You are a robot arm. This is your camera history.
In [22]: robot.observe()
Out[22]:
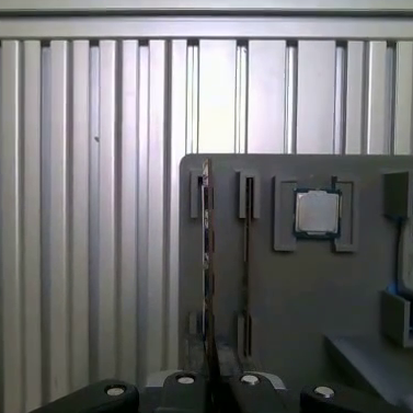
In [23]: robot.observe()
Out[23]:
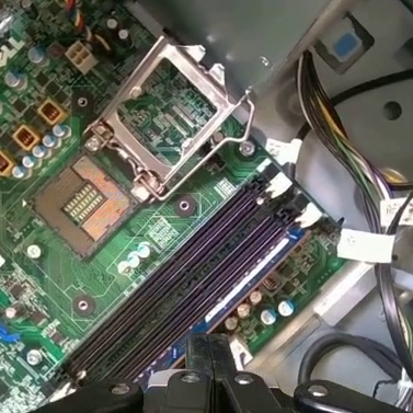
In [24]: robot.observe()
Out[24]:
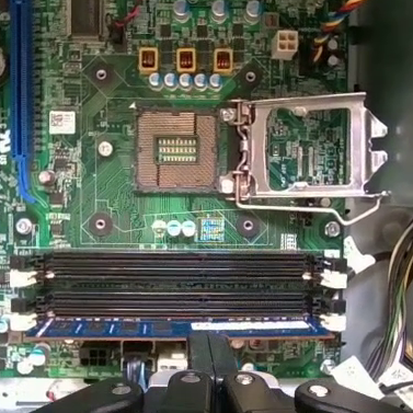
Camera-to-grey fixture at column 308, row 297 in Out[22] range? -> Roughly 341mm.
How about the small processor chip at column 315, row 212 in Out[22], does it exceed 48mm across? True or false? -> False.
